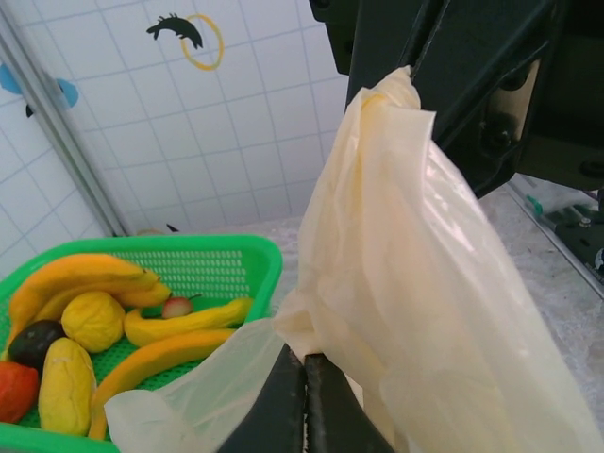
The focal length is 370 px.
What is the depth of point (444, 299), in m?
0.073
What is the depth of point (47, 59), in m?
0.596
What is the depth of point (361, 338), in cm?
8.4
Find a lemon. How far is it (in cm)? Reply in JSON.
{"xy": [92, 316], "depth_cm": 44.0}
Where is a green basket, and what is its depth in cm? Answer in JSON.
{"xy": [225, 268], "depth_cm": 46.9}
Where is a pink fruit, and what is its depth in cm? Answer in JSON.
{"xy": [176, 307], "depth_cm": 46.2}
